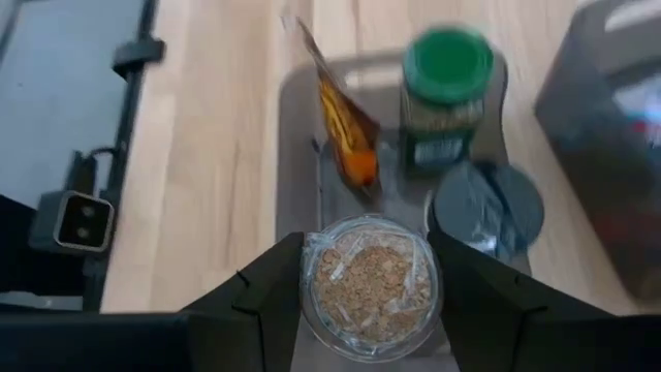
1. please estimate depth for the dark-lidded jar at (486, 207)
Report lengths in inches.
Around 5.5 inches.
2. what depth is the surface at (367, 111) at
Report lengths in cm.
That's 29.0 centimeters.
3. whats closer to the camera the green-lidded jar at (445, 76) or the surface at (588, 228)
The green-lidded jar at (445, 76), it seems.
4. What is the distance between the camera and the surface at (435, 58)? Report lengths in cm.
16.7 centimeters or so.
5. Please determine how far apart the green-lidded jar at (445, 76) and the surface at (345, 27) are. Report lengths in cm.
Best guess: 19.4 centimeters.
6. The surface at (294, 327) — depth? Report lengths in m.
Looks like 0.088 meters.
